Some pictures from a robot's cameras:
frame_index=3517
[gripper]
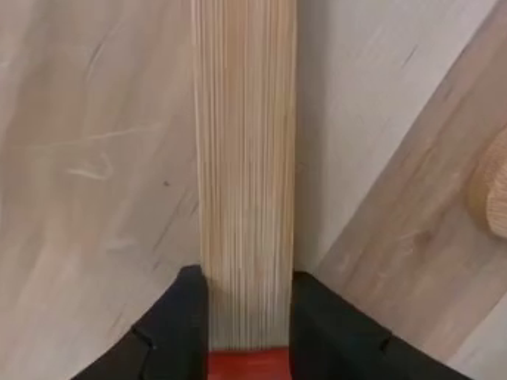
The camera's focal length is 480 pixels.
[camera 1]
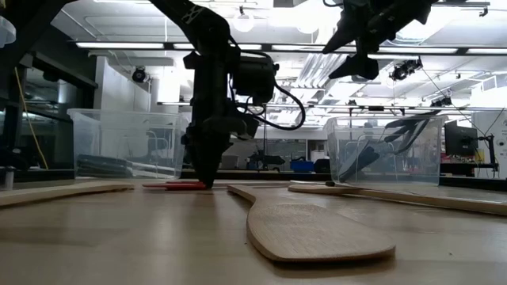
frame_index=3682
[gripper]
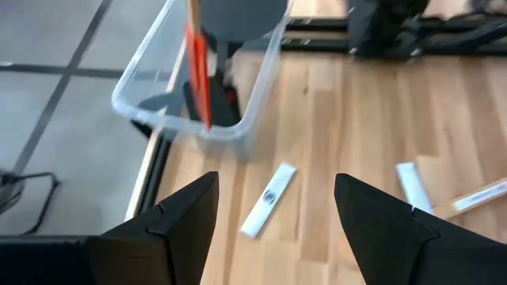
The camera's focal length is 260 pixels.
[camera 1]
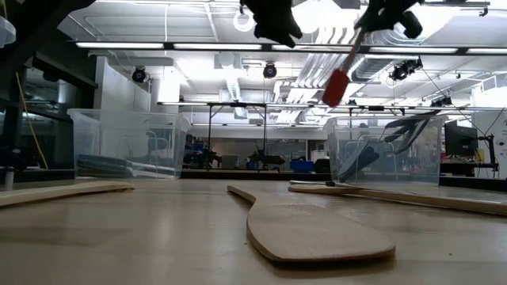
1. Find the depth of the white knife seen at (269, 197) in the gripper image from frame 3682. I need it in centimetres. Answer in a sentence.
The camera's distance to the white knife seen at (269, 197) in the gripper image from frame 3682 comes out to 39.3 centimeters.
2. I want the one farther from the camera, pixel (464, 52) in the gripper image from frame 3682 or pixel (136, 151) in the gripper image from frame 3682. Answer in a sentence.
Of the two, pixel (464, 52) in the gripper image from frame 3682 and pixel (136, 151) in the gripper image from frame 3682, the farther is pixel (136, 151) in the gripper image from frame 3682.
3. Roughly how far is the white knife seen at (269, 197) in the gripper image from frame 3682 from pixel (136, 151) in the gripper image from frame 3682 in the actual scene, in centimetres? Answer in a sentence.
The straight-line distance between the white knife seen at (269, 197) in the gripper image from frame 3682 and pixel (136, 151) in the gripper image from frame 3682 is 122.0 centimeters.
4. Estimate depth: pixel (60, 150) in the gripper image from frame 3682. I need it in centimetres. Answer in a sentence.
The range from the camera to pixel (60, 150) in the gripper image from frame 3682 is 146.8 centimeters.
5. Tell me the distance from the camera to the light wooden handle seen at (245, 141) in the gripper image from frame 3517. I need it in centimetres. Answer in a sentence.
The picture puts the light wooden handle seen at (245, 141) in the gripper image from frame 3517 at a depth of 8.1 centimeters.
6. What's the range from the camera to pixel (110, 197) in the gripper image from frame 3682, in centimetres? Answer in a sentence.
The camera is separated from pixel (110, 197) in the gripper image from frame 3682 by 131.6 centimeters.
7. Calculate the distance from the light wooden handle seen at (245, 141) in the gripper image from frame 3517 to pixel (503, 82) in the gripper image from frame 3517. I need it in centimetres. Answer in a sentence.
The distance of the light wooden handle seen at (245, 141) in the gripper image from frame 3517 from pixel (503, 82) in the gripper image from frame 3517 is about 4.4 centimeters.
